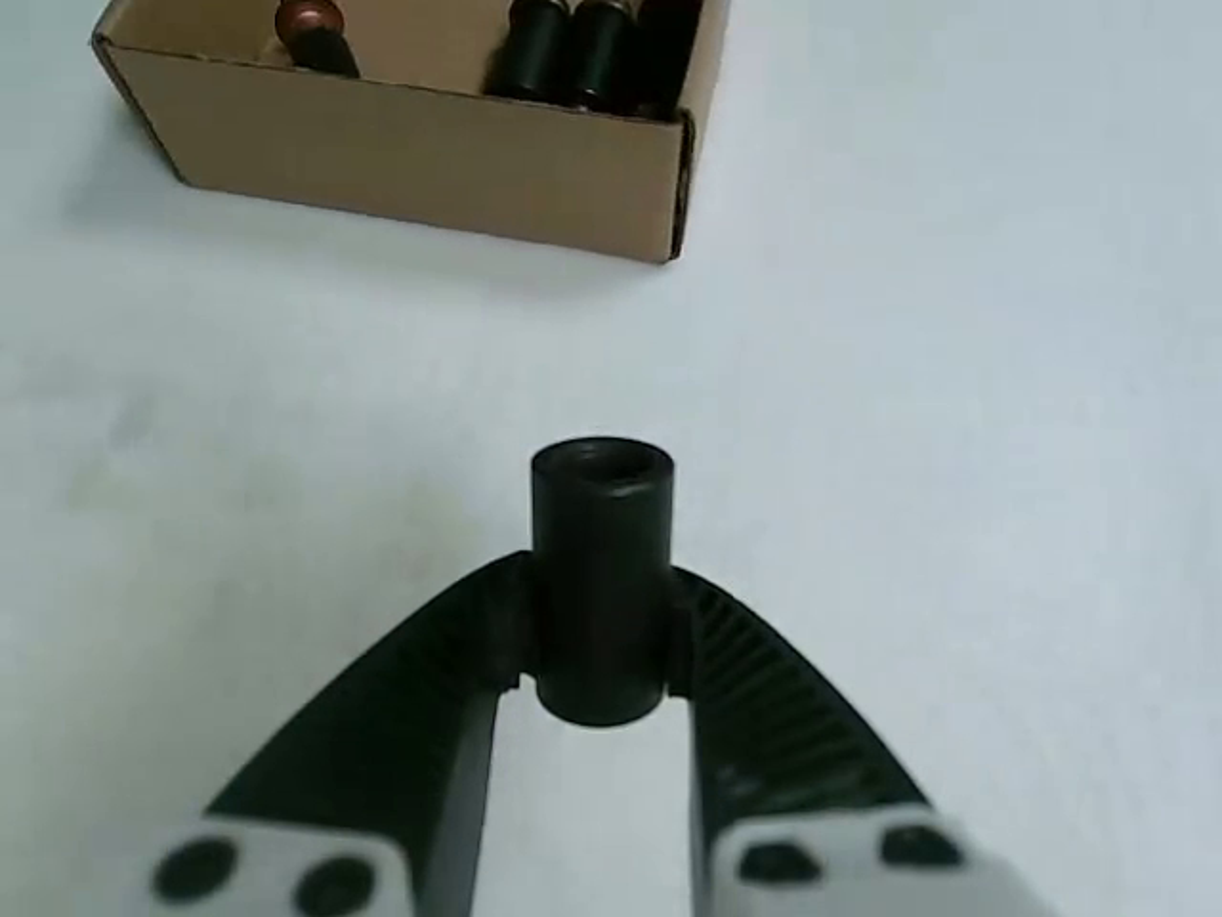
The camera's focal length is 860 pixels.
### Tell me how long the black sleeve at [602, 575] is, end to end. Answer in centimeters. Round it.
4 cm or so.

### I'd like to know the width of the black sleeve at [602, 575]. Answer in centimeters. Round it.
It's about 2 cm across.

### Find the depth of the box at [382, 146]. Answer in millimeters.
The box at [382, 146] sits about 227 mm away.

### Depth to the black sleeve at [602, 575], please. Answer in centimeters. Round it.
Close to 12 cm.

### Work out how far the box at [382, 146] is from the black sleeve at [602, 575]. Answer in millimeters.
Estimated: 160 mm.

